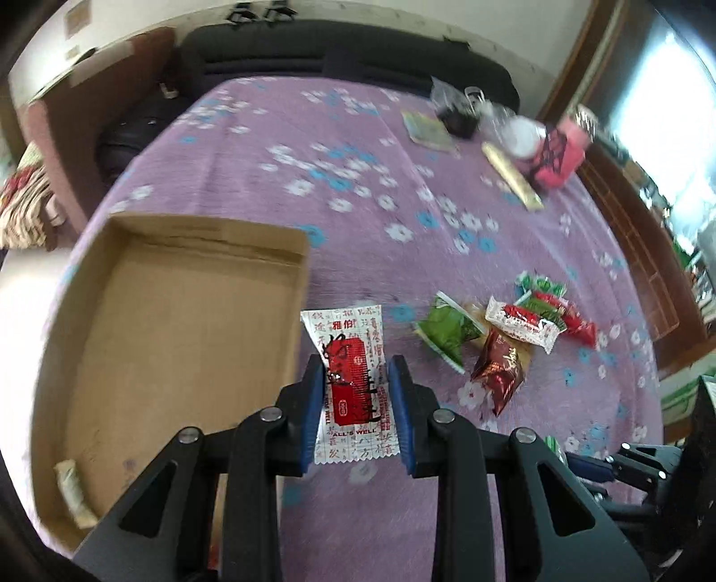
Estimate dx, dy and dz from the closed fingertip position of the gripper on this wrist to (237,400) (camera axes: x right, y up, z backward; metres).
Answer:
(-0.078, -0.035, -0.031)

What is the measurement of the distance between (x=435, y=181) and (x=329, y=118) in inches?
7.80

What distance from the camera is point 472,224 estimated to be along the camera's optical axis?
0.290 meters

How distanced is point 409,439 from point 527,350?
19.5 centimetres

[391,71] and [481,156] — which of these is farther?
[391,71]

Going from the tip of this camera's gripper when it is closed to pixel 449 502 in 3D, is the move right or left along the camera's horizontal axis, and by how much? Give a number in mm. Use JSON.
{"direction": "right", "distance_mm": 22}

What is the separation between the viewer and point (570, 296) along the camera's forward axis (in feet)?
0.890

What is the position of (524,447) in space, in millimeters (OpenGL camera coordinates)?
(50, -45, -62)

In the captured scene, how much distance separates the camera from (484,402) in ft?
0.634

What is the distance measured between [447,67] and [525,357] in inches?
55.99

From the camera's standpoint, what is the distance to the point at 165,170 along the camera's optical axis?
0.811ft

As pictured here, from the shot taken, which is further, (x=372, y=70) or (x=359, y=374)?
(x=372, y=70)

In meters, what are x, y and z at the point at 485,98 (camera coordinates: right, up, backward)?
(0.678, 1.024, -1.042)

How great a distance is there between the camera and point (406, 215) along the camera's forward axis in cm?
27.4

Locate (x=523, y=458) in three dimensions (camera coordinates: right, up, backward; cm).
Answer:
(4.8, -4.7, -5.7)

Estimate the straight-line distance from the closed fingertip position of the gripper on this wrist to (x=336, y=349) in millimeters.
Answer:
14

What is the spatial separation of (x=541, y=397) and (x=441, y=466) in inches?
8.14

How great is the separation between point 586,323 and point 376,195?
0.936 feet

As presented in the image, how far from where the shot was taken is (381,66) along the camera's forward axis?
3.111ft

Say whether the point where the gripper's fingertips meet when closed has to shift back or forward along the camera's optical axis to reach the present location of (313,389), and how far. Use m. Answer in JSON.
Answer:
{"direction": "back", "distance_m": 0.032}

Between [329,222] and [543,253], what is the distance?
10.87 inches

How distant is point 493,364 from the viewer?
0.178m

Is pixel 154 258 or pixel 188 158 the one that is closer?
pixel 154 258

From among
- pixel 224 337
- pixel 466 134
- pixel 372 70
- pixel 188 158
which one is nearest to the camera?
pixel 224 337

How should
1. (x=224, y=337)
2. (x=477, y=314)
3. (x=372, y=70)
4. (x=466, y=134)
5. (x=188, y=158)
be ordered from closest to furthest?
1. (x=224, y=337)
2. (x=477, y=314)
3. (x=188, y=158)
4. (x=466, y=134)
5. (x=372, y=70)

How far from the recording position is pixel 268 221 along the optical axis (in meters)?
0.241

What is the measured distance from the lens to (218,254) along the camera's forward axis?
0.686 feet
